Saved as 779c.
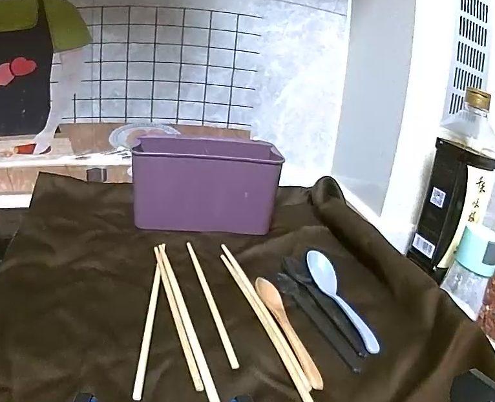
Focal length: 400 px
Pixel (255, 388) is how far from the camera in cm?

27.2 centimetres.

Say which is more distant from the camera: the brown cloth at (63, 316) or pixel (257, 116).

Pixel (257, 116).

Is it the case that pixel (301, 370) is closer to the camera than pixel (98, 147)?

Yes.

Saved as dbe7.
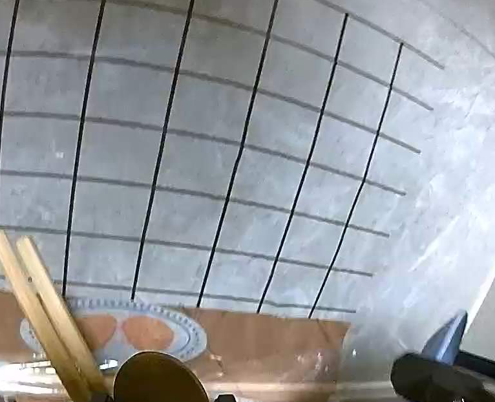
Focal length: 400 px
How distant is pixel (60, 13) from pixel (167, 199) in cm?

11.1 centimetres.

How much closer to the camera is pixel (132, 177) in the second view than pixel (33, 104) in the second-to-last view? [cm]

36.3 centimetres.

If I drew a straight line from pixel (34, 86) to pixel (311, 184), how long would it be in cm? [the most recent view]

15.6 centimetres.

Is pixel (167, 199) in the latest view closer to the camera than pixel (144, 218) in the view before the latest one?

Yes.

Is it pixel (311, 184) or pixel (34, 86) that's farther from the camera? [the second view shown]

Pixel (311, 184).

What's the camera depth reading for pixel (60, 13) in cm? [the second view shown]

15.9 centimetres.

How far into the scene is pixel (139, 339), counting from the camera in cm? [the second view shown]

22.7 centimetres.

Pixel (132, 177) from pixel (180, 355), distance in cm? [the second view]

12.2 centimetres.

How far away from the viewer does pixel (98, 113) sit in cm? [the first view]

59.0 centimetres.

